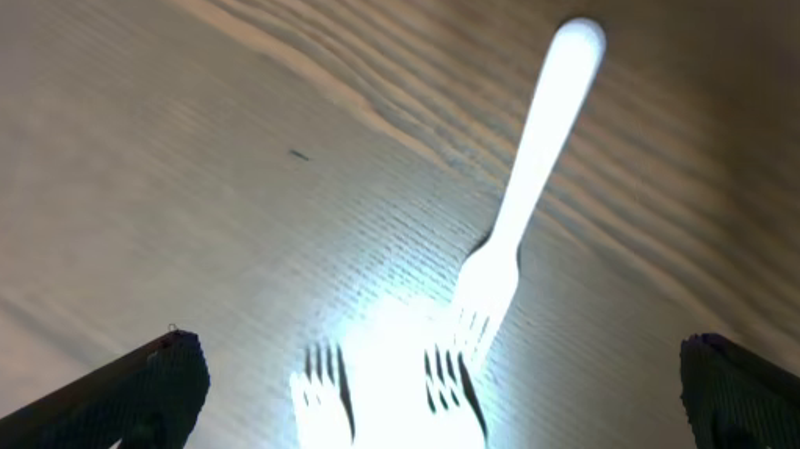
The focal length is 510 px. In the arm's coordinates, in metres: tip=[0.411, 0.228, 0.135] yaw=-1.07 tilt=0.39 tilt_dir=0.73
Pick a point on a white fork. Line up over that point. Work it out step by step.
White fork: at (487, 276)
Going straight down, the gripper lands at: (462, 228)
Error right in the image ≈ 0.013 m
Error up in the image ≈ -0.022 m
Image right, in the arm's axes = (cos(yaw), sin(yaw)) = (cos(-1.07), sin(-1.07)) = (0.480, -0.877)
Image up, in the arm's axes = (-sin(yaw), cos(yaw)) = (0.877, 0.480)
Move = error right × image right + error up × image up = 0.013 × (0.480, -0.877) + (-0.022) × (0.877, 0.480) = (-0.013, -0.022) m
Goal = tip + move = (0.411, 0.228) + (-0.013, -0.022) = (0.398, 0.206) m
Distance to move = √((-0.013)² + (-0.022)²) = 0.026 m
Lined up already (within 0.02 m)? 0.026 ≥ 0.02, so no
